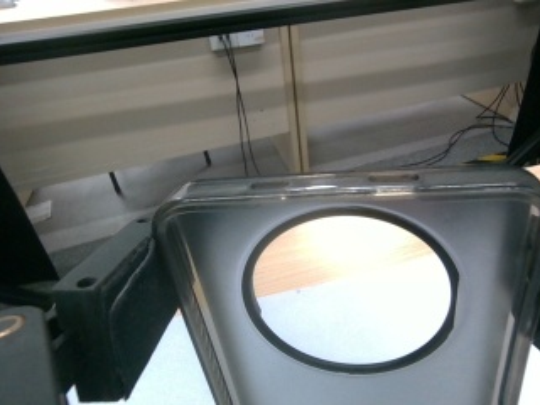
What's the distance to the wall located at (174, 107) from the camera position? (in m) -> 1.241 meters
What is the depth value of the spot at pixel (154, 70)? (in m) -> 1.163 meters
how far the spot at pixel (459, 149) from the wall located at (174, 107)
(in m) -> 1.284 meters
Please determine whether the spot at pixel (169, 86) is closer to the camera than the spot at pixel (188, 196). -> No
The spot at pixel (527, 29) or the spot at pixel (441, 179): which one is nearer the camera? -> The spot at pixel (441, 179)
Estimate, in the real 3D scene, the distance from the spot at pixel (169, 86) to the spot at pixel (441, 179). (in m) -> 1.242 meters
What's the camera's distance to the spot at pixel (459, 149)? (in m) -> 1.656 meters
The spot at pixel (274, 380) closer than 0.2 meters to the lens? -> Yes
